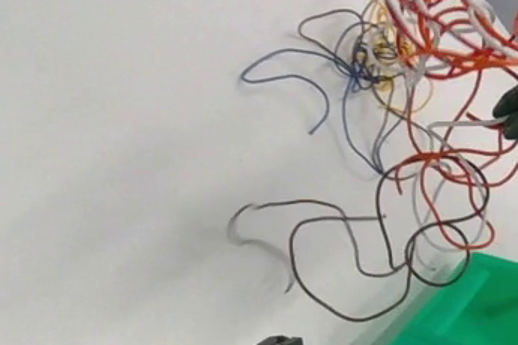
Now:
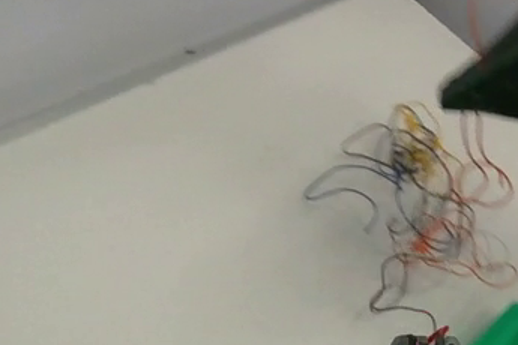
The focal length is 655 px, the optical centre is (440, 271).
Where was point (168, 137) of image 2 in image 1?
out of view
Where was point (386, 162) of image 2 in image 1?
[344, 60]
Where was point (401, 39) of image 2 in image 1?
out of view
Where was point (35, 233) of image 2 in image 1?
out of view
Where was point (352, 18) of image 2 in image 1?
out of view
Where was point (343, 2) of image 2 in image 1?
out of view
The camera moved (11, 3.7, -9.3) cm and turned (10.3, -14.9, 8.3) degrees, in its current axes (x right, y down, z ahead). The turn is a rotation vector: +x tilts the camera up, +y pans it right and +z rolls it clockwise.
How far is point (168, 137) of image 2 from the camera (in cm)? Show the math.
Same point in image 1: out of view, so can't triangulate
Depth ≈ 60.7 cm
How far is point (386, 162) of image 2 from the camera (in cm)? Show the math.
Same point in image 1: (344, 60)
Lens distortion: small
Corrected for the turn = (344, 60) rotated by (-10.3, 14.9, -8.3) degrees = (496, 189)
Disparity in x = 496 − 386 = 110 px
Pixels from centre = 496 − 440 = 56 px
Depth = (focal length × move right − pixels from centre × move ahead) / disparity = (655 × 11 − 56 × (-9.3)) / 110 = (7205 − (-520.8)) / 110 = 7725.8 / 110 = 70.2 cm
